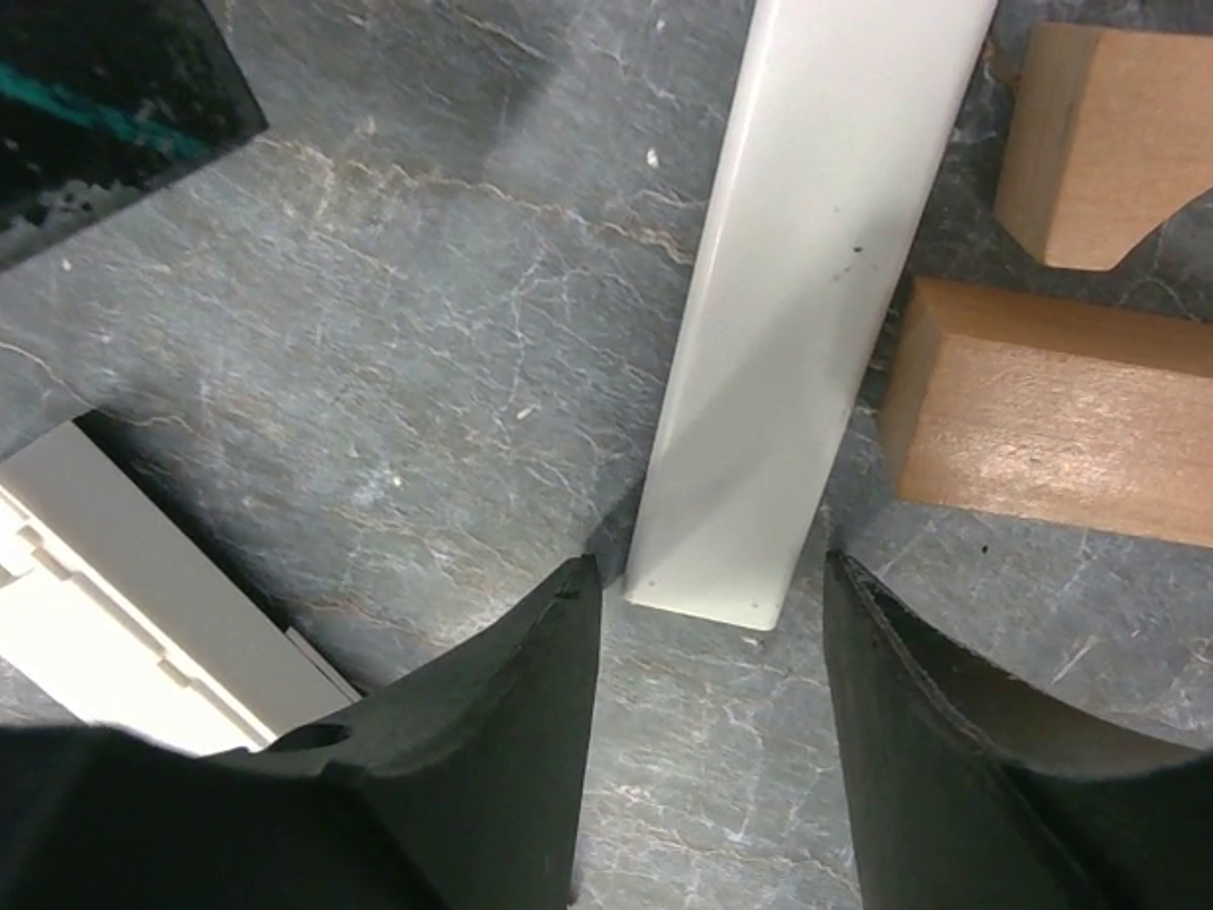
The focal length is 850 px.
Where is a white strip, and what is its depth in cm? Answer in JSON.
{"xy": [859, 64], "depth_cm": 10.9}
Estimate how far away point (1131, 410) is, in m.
0.108
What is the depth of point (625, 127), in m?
0.116
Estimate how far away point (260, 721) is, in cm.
14.7
